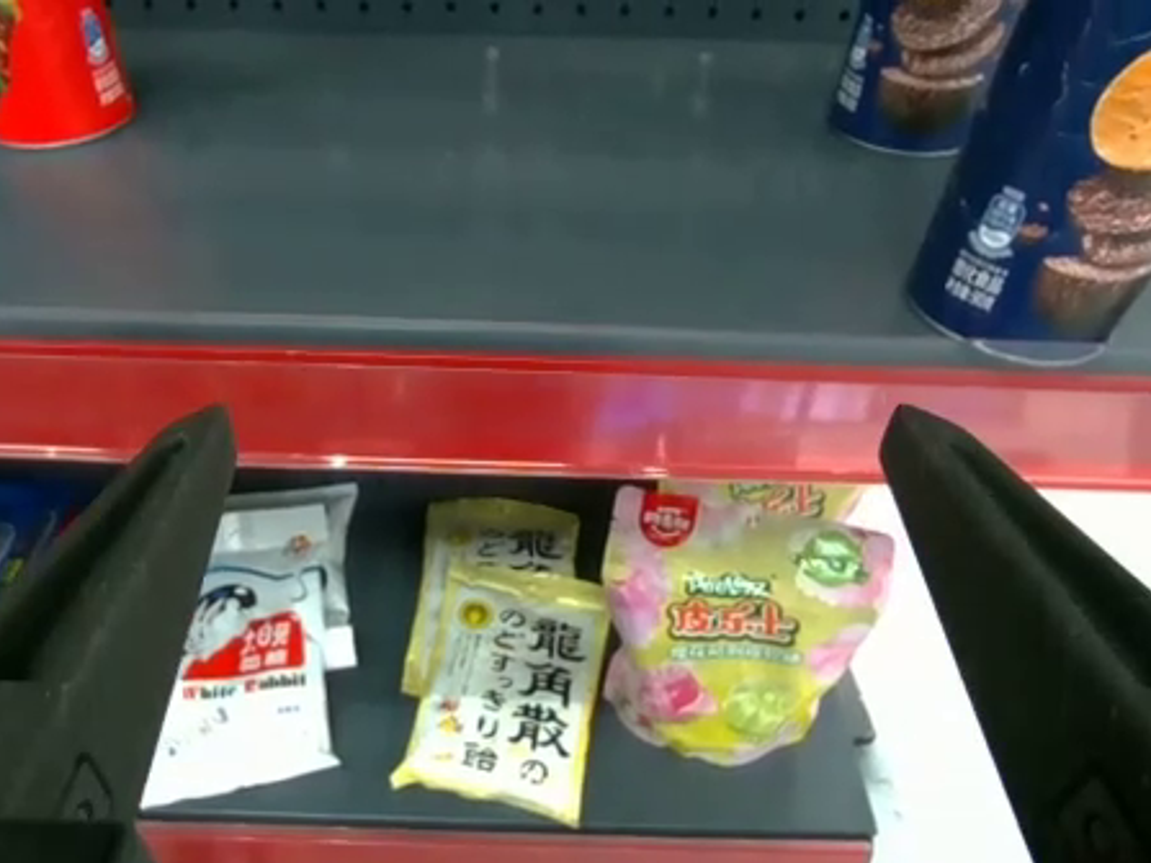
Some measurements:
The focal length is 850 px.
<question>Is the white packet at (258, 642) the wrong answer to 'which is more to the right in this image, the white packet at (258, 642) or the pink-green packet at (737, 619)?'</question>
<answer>Yes.</answer>
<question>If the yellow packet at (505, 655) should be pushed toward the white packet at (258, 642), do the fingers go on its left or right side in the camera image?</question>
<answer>Right.</answer>
